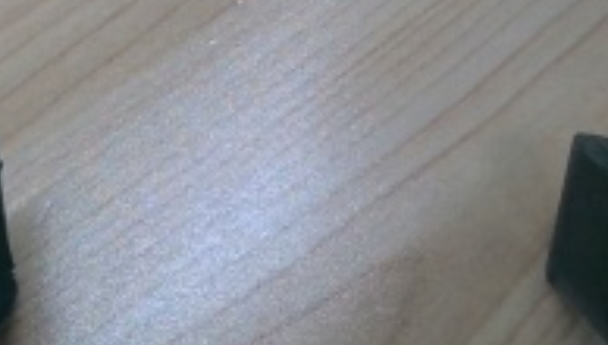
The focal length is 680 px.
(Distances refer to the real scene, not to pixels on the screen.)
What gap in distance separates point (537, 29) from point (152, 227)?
79 mm

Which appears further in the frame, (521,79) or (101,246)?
(521,79)

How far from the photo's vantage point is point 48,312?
0.098 meters

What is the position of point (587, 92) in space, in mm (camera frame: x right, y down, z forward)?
(49, -14, 125)

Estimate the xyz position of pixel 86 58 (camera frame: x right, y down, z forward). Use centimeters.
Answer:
(-3.8, -2.0, 11.7)

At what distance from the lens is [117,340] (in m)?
0.097

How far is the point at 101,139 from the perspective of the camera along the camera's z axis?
0.363 ft

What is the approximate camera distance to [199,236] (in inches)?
4.15

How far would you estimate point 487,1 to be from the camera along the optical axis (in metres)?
0.131

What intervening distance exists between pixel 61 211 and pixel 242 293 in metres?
0.032

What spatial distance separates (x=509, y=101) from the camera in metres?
0.122

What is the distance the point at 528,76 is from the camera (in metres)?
0.125

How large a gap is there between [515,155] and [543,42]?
25 mm

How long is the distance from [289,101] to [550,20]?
52 mm

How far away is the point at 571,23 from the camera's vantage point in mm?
131

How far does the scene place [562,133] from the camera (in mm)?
121

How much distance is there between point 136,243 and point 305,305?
28 mm

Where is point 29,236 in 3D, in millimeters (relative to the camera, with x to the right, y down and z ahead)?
(-43, 10, 102)

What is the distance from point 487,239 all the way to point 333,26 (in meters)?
0.046
